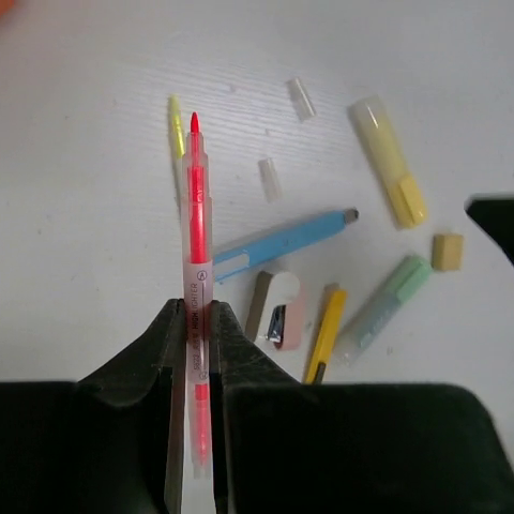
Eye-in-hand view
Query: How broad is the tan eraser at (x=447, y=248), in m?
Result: approx. 0.027 m
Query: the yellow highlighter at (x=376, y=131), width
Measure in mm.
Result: approx. 25 mm
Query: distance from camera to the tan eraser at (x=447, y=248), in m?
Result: approx. 0.375 m
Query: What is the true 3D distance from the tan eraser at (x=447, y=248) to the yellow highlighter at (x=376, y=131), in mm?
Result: approx. 126 mm
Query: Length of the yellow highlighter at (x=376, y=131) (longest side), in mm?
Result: approx. 115 mm
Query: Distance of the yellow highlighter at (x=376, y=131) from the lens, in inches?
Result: approx. 13.5 in
